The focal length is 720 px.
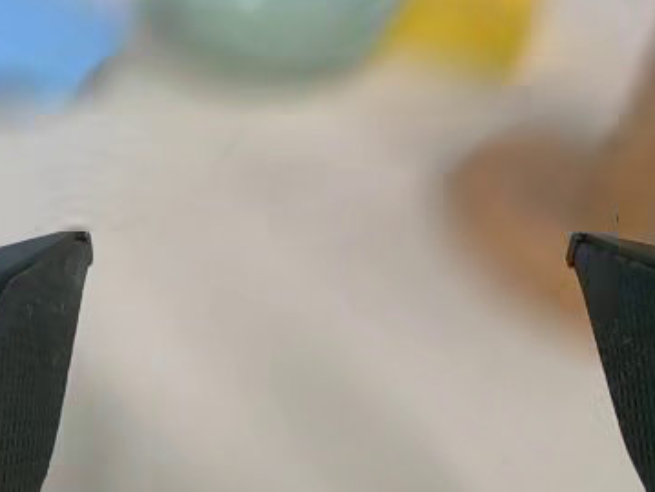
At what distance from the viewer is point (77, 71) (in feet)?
1.02

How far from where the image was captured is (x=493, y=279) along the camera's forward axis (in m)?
0.27

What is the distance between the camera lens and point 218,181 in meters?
0.30

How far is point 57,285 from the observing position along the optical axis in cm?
8.9

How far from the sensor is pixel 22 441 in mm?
76

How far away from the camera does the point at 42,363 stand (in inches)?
3.25

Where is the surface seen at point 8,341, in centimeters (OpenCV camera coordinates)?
(-3.3, 1.0, 7.2)

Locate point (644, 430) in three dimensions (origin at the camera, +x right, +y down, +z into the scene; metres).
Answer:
(0.037, 0.022, 0.088)

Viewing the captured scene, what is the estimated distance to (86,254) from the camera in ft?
0.34

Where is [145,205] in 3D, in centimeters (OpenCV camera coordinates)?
(-7.2, -1.6, 28.1)

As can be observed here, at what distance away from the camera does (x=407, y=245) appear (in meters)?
0.28

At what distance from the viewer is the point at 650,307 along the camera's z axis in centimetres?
8.7
